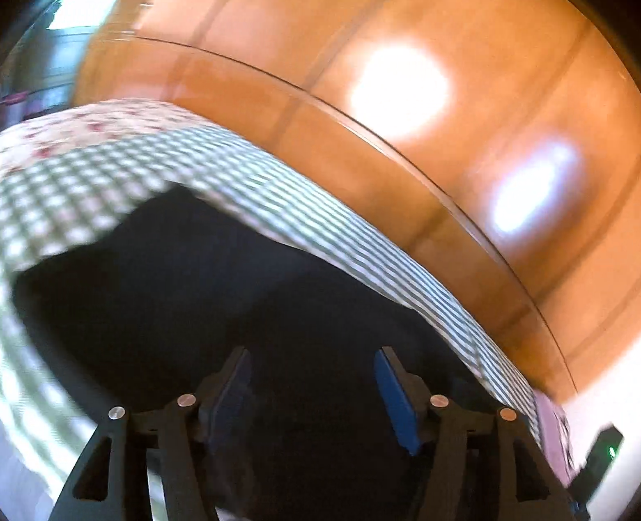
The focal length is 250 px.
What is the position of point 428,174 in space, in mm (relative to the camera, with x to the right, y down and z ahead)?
(228, -185, 480)

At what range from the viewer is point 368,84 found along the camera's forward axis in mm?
424

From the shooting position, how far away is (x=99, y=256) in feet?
0.471

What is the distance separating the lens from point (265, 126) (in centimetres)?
52.1

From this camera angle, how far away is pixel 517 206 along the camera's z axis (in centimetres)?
43.8

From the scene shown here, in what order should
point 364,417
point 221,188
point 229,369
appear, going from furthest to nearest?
1. point 221,188
2. point 364,417
3. point 229,369

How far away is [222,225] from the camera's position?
253mm

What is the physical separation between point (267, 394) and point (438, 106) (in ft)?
1.817

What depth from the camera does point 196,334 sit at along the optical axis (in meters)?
0.155

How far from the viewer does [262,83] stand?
1.544 feet

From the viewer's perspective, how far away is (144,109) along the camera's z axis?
0.369m

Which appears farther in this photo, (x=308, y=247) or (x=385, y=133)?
(x=385, y=133)

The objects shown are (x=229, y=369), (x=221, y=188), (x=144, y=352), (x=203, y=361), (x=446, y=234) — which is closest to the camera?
(x=229, y=369)

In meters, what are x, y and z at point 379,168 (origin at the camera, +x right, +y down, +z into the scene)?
(0.126, -0.197, 0.506)

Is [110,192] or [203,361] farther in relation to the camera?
[110,192]

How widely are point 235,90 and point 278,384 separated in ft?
2.054

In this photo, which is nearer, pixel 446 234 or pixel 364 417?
pixel 364 417

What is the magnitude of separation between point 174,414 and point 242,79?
65.4cm

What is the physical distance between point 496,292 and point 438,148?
1.278ft

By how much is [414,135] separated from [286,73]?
1.024 feet

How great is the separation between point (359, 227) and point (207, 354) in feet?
1.259

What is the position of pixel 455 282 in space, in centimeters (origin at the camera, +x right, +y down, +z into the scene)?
(33.6, 5.0, 56.5)

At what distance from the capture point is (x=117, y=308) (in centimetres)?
12.9
